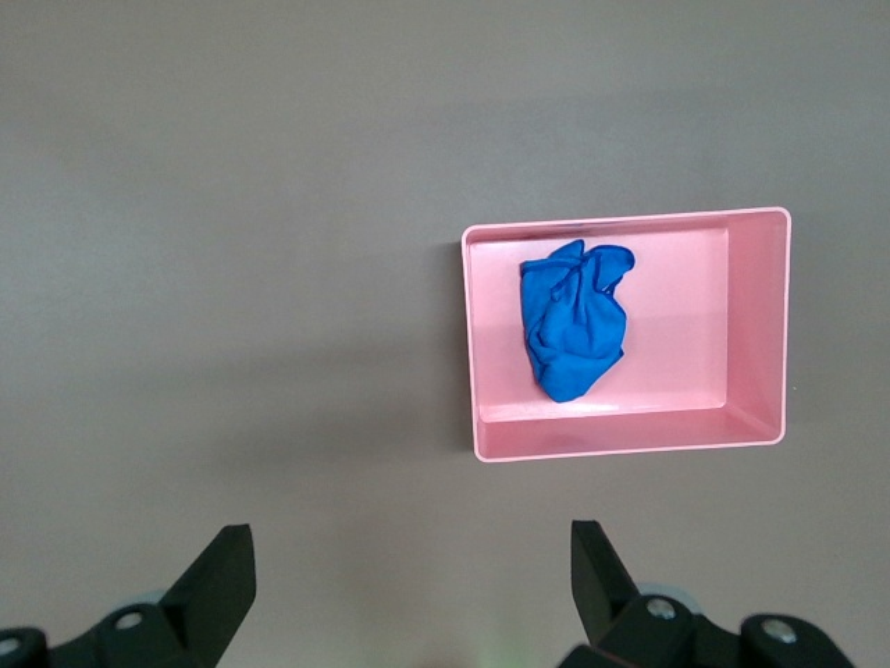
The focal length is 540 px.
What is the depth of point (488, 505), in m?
0.673
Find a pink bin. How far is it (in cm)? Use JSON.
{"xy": [697, 382], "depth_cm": 64.4}
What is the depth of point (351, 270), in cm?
62.7
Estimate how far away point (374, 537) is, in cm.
68.0
